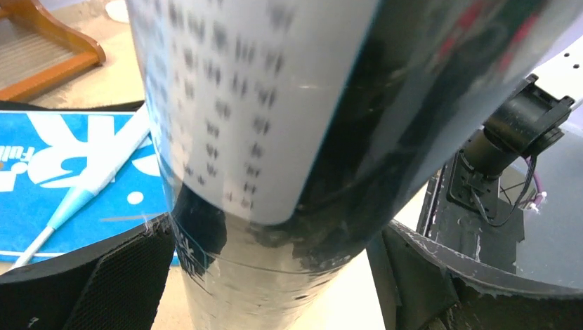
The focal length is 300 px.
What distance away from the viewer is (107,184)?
32.7cm

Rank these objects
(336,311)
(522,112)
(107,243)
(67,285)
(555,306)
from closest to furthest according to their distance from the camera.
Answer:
(555,306), (67,285), (107,243), (336,311), (522,112)

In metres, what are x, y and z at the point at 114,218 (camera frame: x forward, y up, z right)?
(0.307, -0.055, -0.181)

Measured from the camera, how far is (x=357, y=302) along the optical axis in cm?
31.6

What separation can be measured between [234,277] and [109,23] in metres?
0.619

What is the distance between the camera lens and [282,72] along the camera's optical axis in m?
0.046

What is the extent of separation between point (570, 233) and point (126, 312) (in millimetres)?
565

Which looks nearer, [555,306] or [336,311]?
[555,306]

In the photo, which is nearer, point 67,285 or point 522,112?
point 67,285

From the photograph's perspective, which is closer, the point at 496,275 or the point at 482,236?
the point at 496,275

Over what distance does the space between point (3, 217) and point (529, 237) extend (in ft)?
2.008

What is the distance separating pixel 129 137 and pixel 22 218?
12.7 cm

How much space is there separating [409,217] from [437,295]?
340mm

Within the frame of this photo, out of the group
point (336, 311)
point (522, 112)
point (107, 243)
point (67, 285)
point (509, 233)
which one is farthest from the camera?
point (509, 233)

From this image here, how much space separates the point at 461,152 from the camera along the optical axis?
1.612 ft

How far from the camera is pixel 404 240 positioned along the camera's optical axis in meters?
0.110

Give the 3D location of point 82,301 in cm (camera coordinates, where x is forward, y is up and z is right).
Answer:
(7.8, -3.5, -5.4)

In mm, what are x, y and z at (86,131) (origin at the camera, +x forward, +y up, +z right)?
(360, 40, -245)

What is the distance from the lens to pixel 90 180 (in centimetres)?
31.3

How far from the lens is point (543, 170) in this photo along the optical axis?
0.512m

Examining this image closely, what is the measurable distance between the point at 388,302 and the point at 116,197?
30.2 centimetres

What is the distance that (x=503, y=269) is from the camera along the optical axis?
0.367 meters

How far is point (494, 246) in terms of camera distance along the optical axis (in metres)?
0.388
